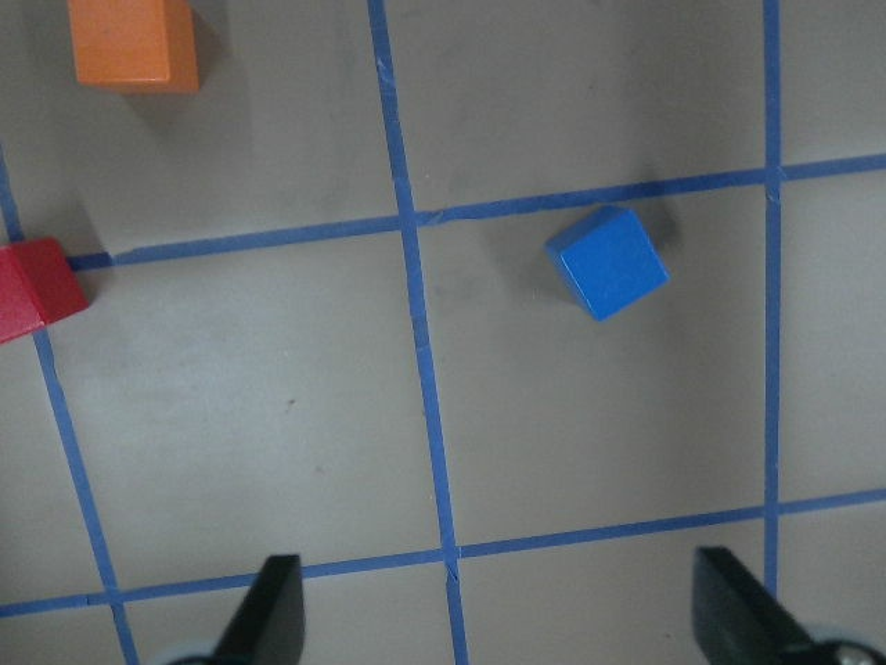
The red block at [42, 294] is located 333 mm from the end effector's fingertips.
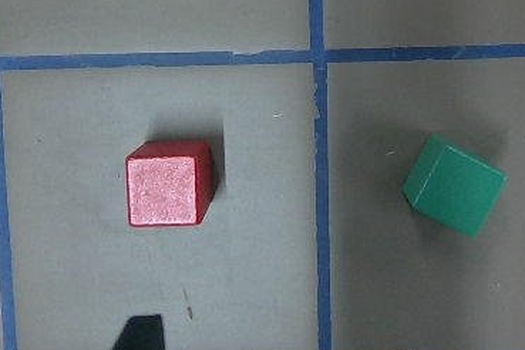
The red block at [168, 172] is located 300 mm from the end effector's fingertips.
